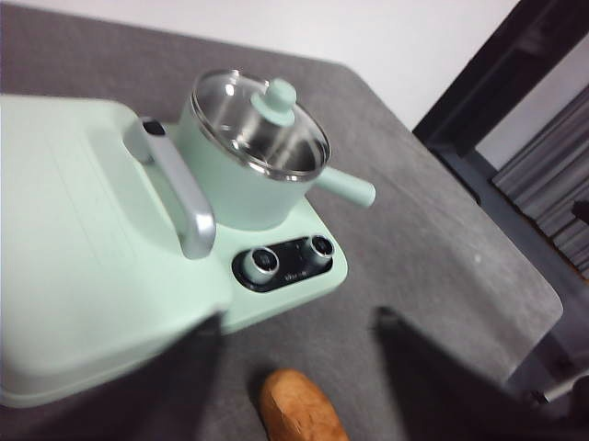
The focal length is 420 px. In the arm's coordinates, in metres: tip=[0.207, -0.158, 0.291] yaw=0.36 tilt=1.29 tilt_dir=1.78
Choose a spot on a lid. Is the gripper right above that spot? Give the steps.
Lid: at (252, 117)
Going straight down, the gripper lands: below the image
Offset right in the image ≈ -0.009 m
Offset up in the image ≈ 0.305 m
Image right, in the arm's axes = (cos(yaw), sin(yaw)) = (cos(0.36), sin(0.36)) = (0.936, 0.352)
Image up, in the arm's axes = (-sin(yaw), cos(yaw)) = (-0.352, 0.936)
Move = offset right × image right + offset up × image up = -0.009 × (0.936, 0.352) + 0.305 × (-0.352, 0.936) = (-0.116, 0.282) m
New position = tip + move = (0.207, -0.158) + (-0.116, 0.282) = (0.091, 0.124) m
Distance to move = √((-0.116)² + 0.282²) = 0.305 m
Lined up (within 0.02 m)? 0.305 ≥ 0.02, so no
